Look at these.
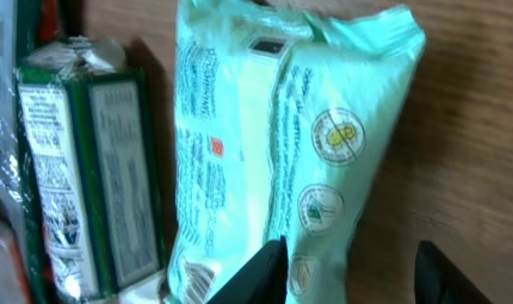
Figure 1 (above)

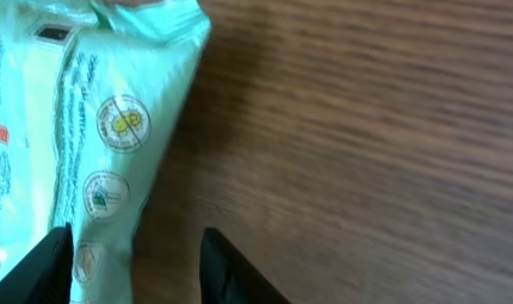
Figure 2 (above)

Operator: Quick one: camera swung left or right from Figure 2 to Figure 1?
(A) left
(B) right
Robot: (A)
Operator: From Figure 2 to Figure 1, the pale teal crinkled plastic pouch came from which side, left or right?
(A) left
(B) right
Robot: (A)
